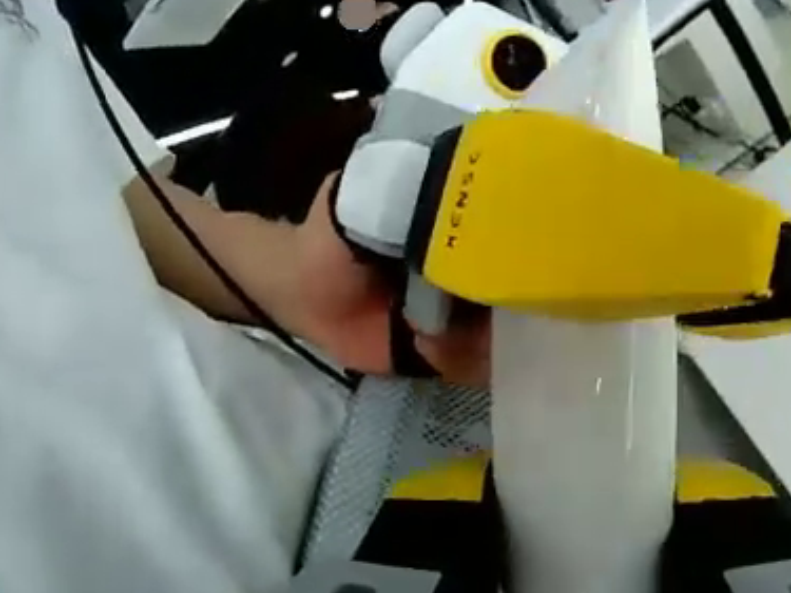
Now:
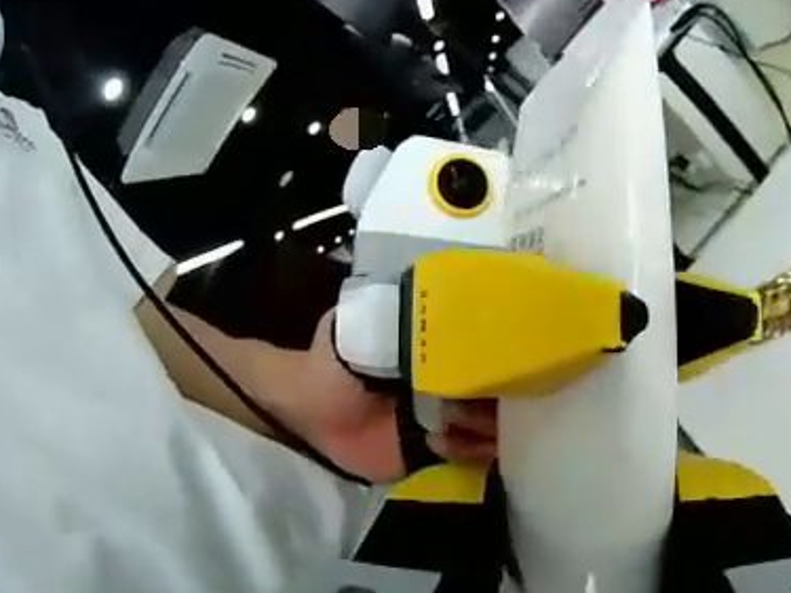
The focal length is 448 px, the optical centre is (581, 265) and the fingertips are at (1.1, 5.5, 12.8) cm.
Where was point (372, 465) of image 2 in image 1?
[356, 360]
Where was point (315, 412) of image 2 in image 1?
[298, 294]
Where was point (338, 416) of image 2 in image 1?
[323, 301]
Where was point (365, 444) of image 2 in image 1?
[351, 335]
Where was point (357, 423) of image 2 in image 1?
[344, 310]
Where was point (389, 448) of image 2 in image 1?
[378, 346]
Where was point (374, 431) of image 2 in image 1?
[362, 323]
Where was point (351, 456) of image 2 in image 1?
[332, 347]
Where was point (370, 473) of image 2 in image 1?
[353, 370]
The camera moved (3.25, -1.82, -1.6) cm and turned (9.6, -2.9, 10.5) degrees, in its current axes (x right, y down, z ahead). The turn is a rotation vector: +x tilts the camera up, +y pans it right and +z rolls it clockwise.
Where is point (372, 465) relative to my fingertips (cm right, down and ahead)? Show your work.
Same point in image 1: (356, 360)
Lens distortion: too large to triangulate
Estimated depth ≈ 19.2 cm
Right of the camera ≈ -10.6 cm
Down from the camera ≈ 10.1 cm
Offset = (right, down, depth) − fingertips = (-10.6, 10.1, 19.2) − (1.1, 5.5, 12.8) = (-11.7, 4.6, 6.4) cm
Between the fingers? no
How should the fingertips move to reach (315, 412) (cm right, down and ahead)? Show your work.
Same point in image 1: (298, 294)
Lens distortion: too large to triangulate
Estimated depth ≈ 18.8 cm
Right of the camera ≈ -13.4 cm
Down from the camera ≈ 7.4 cm
Offset = (right, down, depth) − fingertips = (-13.4, 7.4, 18.8) − (1.1, 5.5, 12.8) = (-14.5, 1.9, 6.0) cm
Between the fingers? no
